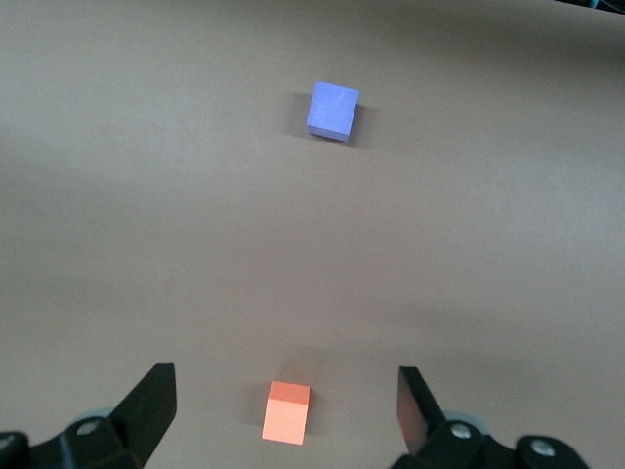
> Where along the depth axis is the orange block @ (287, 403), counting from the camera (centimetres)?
55.2 cm
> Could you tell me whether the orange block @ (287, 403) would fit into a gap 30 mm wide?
No
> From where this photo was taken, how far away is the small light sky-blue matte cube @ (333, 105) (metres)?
0.511 m
